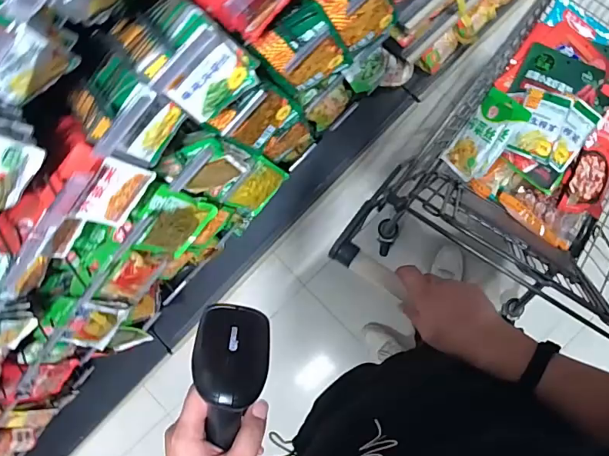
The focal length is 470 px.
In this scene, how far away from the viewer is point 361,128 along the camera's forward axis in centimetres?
146.0

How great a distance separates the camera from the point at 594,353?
4.457ft

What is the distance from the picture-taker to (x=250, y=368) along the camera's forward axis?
38.1 cm

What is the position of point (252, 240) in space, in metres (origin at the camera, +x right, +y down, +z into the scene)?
(-0.168, 0.043, 1.537)

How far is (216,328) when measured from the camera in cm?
40.1

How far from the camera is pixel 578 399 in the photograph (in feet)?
1.402

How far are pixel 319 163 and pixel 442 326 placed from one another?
1023 mm

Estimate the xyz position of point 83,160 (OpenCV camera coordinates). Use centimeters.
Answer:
(-30.8, -8.6, 59.9)

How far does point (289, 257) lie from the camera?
1.629 metres

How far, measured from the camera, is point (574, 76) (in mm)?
854

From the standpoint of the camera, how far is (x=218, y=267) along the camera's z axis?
5.147 feet

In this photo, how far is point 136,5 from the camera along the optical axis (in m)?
0.766

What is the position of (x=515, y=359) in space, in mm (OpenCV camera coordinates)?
(236, 157, 490)
